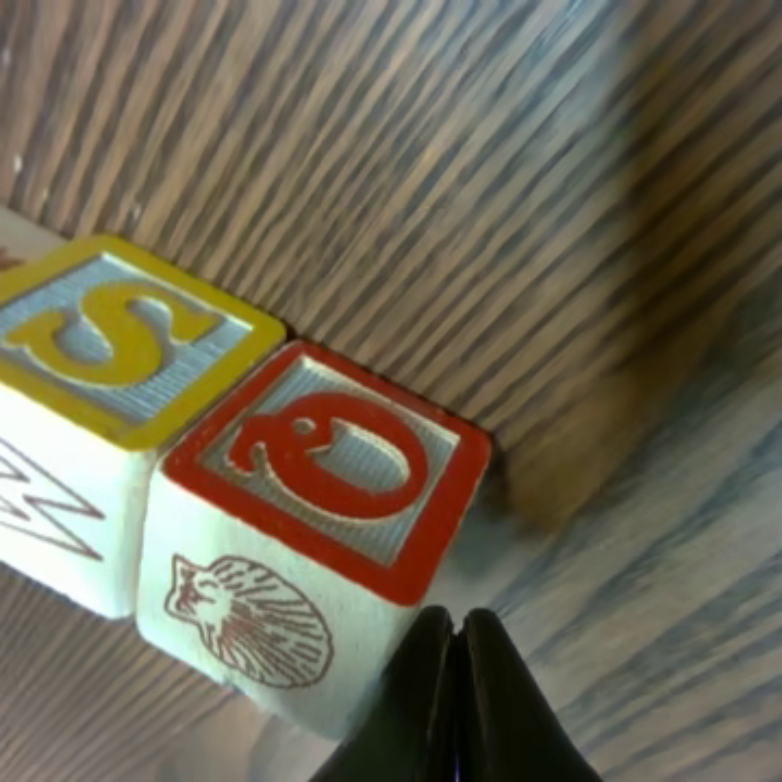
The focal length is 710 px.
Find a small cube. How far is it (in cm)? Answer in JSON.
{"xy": [313, 487], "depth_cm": 7.8}
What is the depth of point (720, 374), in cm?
7.8
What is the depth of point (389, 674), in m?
0.073
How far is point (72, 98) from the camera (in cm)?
8.5
